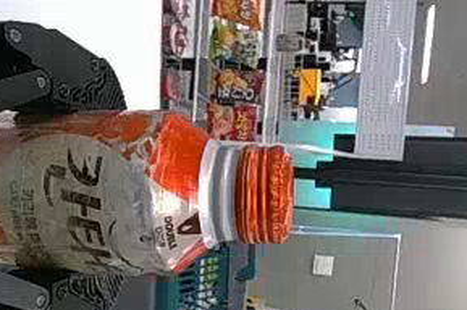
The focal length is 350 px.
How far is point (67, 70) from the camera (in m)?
0.139
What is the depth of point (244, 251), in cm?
52.5
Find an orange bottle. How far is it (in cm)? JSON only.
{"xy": [104, 191], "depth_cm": 12.1}
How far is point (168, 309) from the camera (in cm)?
23.7
